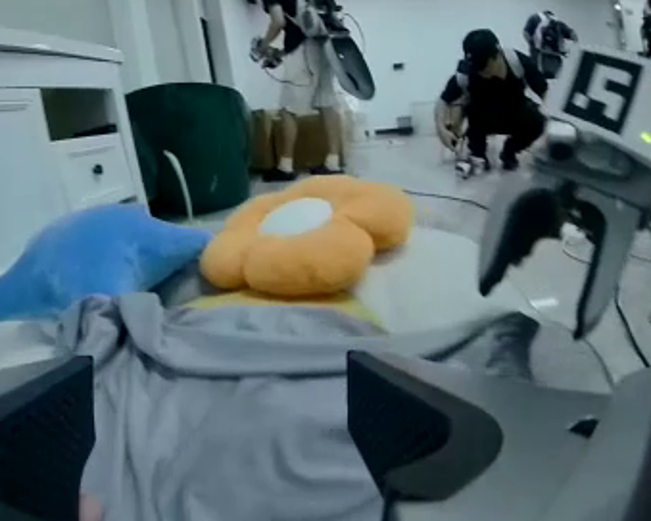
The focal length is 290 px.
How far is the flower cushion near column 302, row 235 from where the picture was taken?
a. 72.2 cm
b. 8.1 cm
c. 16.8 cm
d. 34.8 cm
d.

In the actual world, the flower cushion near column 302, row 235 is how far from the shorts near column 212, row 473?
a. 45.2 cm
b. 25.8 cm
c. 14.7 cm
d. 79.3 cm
b.

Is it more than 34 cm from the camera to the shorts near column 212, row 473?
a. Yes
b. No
b.

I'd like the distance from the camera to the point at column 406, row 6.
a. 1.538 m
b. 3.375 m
b.

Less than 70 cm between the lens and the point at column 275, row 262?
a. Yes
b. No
a.

